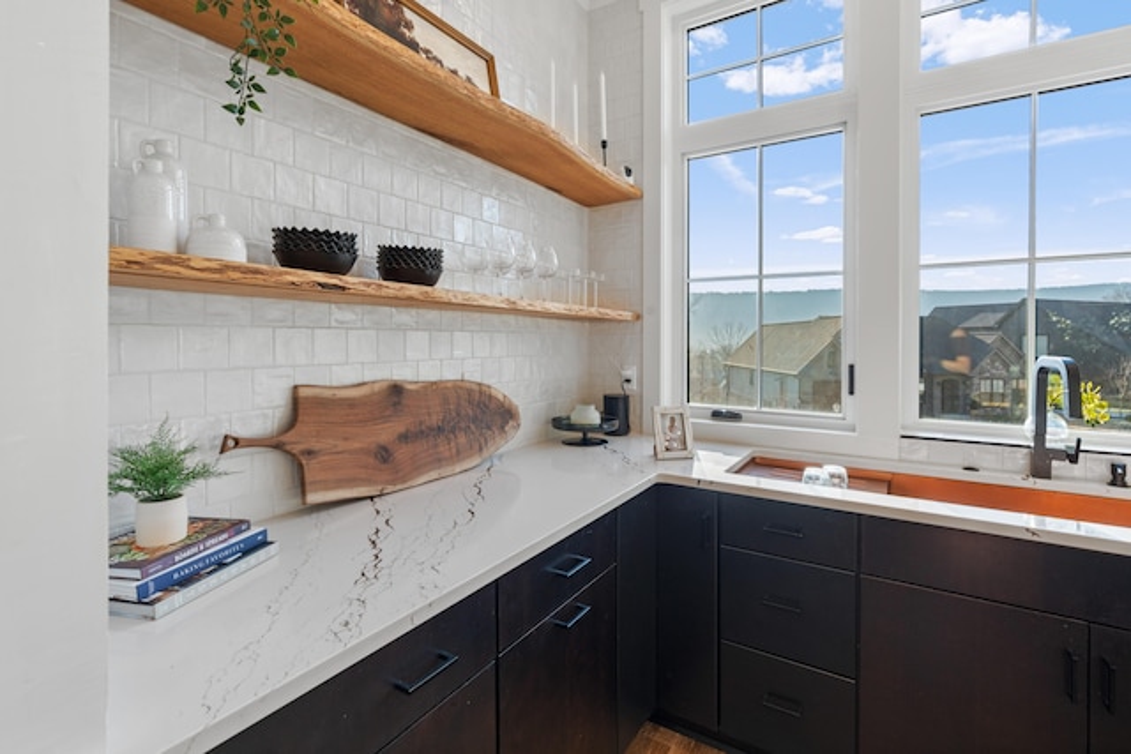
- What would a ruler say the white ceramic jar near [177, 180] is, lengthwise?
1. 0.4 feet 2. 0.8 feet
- 2
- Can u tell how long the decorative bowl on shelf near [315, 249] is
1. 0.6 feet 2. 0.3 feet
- 1
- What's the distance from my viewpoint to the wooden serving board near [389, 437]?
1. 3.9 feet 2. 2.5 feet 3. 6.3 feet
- 3
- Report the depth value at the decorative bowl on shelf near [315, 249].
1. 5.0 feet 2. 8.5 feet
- 1
